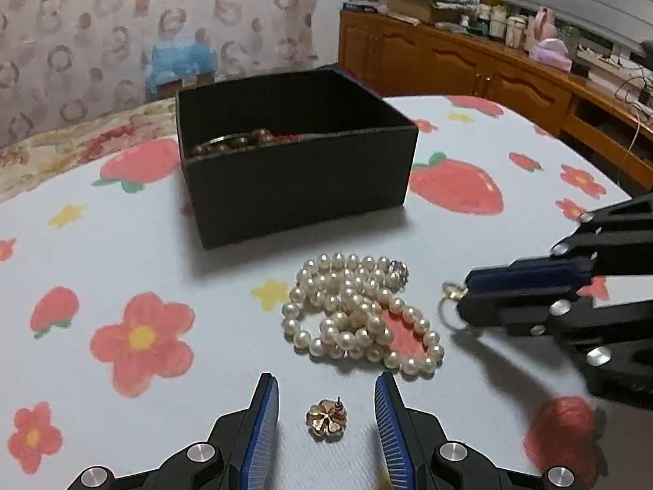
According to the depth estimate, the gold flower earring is 13 cm from the camera.
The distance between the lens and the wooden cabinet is 108 cm.
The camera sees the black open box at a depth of 17 cm.
